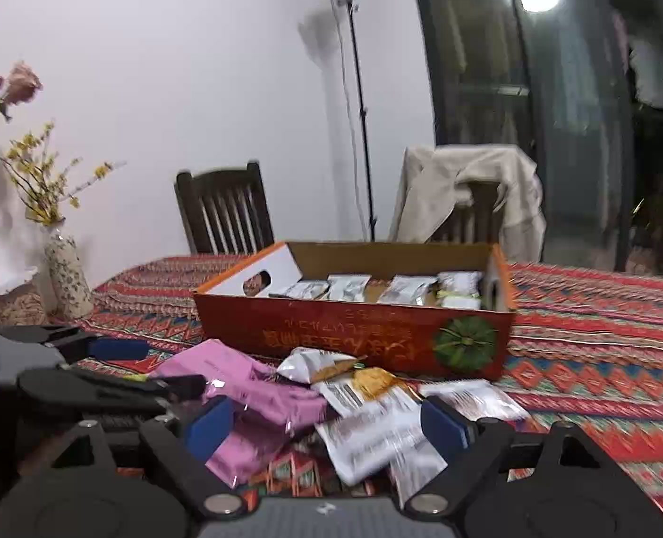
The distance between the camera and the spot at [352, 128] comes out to 1.91m.
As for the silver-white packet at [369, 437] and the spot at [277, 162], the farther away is the spot at [277, 162].
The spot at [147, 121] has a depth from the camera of 0.83m.
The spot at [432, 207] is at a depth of 1.23m.
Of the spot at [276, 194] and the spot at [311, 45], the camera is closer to the spot at [276, 194].
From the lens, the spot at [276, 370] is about 0.27m away.
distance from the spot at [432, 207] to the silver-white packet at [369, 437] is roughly 1.13m
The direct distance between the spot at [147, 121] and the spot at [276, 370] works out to 0.89m.
